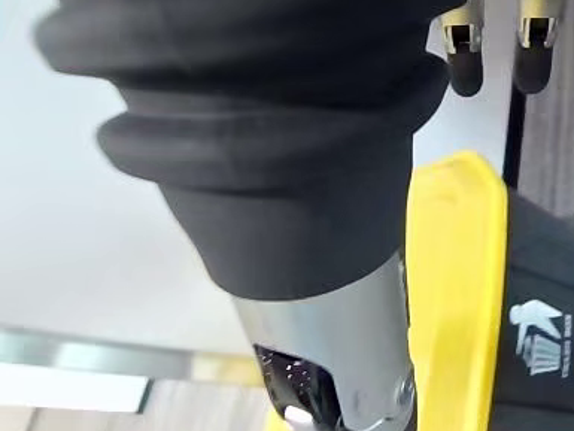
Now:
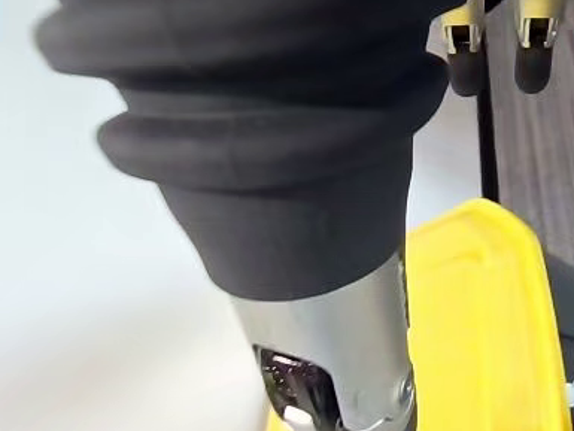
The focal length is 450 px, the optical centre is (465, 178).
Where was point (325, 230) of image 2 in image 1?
on the gripper
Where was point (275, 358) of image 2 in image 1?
on the gripper
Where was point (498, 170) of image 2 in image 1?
[526, 113]
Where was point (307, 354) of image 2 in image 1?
on the gripper
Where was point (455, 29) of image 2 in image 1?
on the gripper
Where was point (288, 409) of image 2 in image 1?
on the gripper
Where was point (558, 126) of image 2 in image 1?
out of view
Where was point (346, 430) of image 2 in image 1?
on the gripper
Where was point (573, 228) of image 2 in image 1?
out of view
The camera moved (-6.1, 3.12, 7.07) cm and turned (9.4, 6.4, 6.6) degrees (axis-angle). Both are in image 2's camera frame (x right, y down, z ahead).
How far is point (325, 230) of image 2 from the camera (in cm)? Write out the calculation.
Same point in image 1: it moves with the camera, so can't triangulate
Depth by eye ≈ 6.0 cm
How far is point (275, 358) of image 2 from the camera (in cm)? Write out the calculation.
Same point in image 1: it moves with the camera, so can't triangulate
Depth by eye ≈ 7.0 cm
